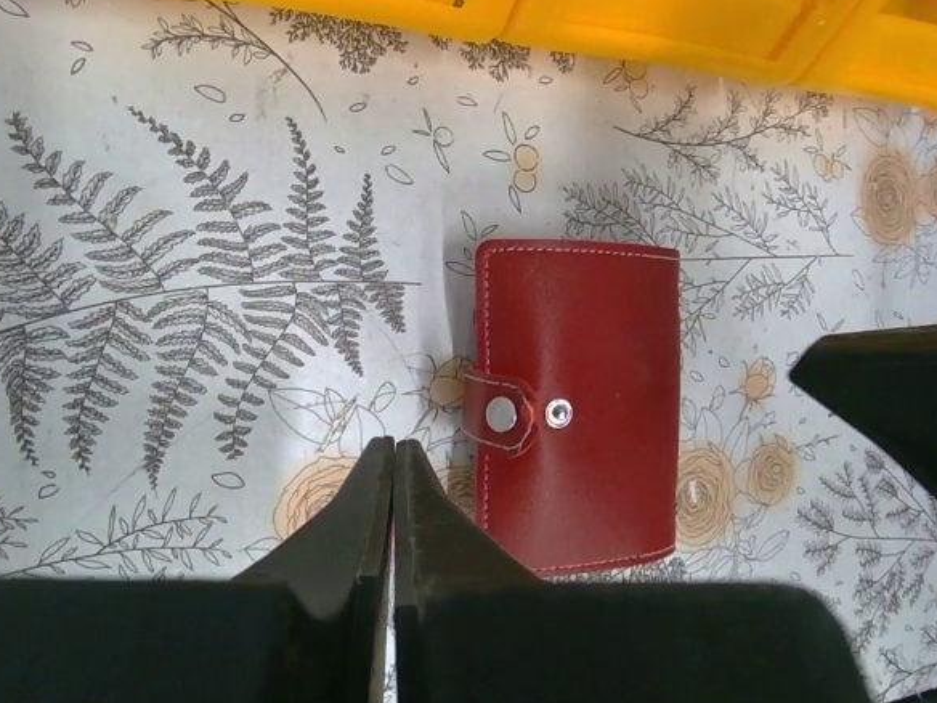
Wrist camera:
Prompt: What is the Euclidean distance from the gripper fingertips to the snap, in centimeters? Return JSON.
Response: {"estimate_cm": 6.4}

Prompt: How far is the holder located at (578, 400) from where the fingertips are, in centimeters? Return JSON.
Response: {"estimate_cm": 8.5}

